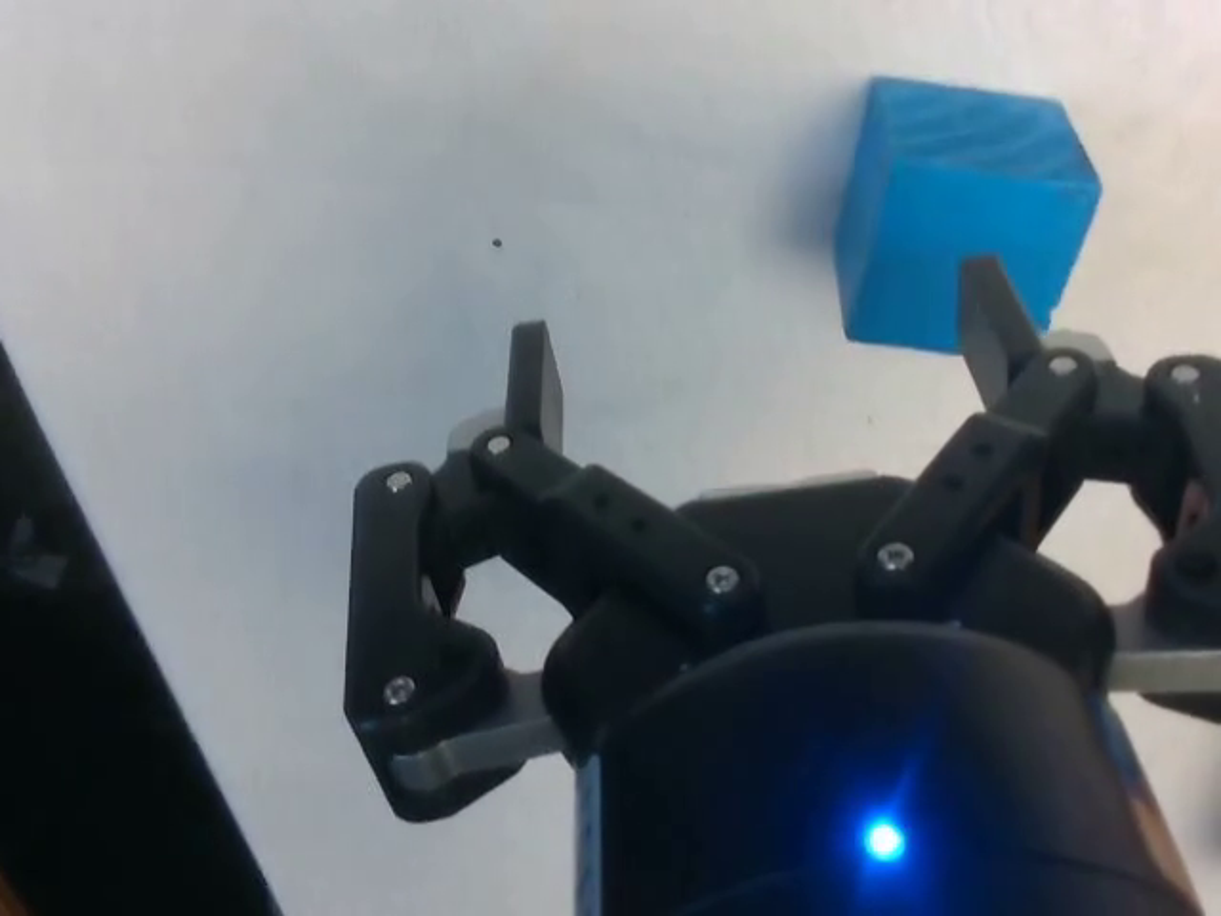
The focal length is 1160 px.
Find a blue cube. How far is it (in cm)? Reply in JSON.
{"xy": [964, 212], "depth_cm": 26.9}
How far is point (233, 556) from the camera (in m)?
0.440
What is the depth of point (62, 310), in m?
0.374
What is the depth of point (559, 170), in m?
0.326
